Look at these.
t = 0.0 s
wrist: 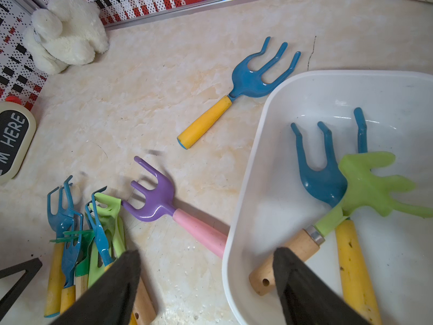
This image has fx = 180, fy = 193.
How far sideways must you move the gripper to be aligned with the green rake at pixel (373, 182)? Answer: 16.1 cm right
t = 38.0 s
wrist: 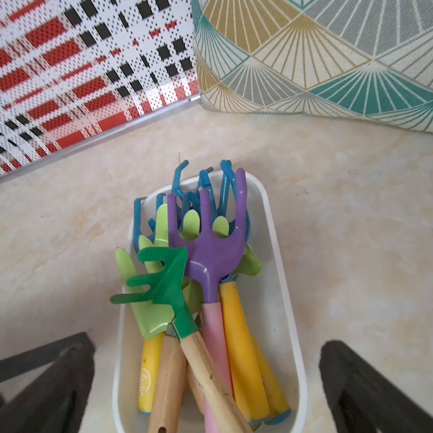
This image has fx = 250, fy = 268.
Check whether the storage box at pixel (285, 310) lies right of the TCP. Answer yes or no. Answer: yes
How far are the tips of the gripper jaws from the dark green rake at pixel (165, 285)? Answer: approximately 13.1 cm
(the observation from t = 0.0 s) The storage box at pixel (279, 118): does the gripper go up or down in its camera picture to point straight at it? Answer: up
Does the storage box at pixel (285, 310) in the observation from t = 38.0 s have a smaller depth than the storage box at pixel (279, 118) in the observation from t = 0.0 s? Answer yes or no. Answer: yes
